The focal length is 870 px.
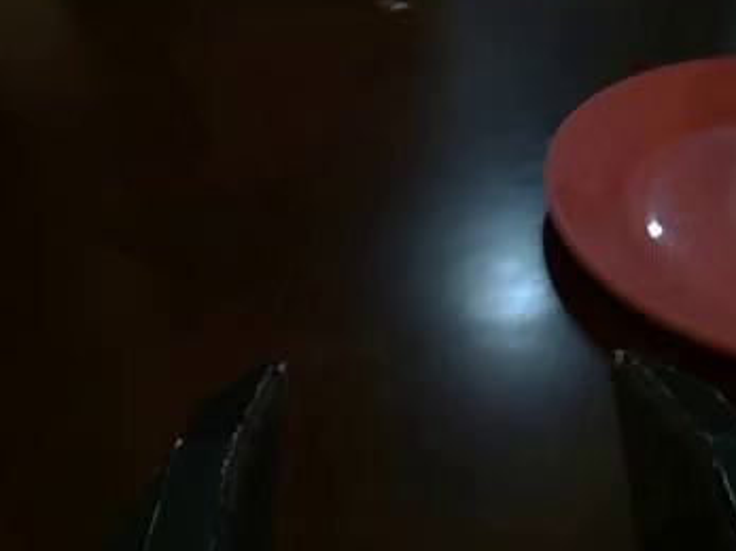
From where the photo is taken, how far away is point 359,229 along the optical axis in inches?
13.32

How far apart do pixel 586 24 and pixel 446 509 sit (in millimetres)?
320

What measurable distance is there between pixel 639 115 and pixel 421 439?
7.37 inches

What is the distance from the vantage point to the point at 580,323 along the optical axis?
11.42 inches

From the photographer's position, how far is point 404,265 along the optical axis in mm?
319

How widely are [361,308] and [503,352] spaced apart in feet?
0.17

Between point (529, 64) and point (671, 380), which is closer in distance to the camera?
point (671, 380)

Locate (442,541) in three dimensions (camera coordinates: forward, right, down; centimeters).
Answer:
(22.7, 1.9, 7.0)

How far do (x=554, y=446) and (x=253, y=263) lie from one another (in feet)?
0.44

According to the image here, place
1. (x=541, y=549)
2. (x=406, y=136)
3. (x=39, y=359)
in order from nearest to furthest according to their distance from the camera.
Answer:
(x=541, y=549) < (x=39, y=359) < (x=406, y=136)

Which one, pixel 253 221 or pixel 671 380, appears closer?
pixel 671 380

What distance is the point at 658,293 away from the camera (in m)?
0.28

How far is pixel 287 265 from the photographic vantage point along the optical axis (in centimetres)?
32.4

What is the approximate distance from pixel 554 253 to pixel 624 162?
0.05 m

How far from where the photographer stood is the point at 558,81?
41.8 cm

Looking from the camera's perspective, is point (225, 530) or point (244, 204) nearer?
point (225, 530)

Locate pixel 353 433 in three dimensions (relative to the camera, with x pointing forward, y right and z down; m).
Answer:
(0.258, -0.004, 0.047)

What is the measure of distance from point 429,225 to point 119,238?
122 millimetres

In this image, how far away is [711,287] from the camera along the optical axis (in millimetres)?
286

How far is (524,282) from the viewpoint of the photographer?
308 mm

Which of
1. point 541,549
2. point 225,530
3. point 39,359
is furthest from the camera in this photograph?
point 39,359

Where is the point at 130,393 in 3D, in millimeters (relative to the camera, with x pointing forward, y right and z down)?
(278, -76, 37)

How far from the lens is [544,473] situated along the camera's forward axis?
0.24 metres
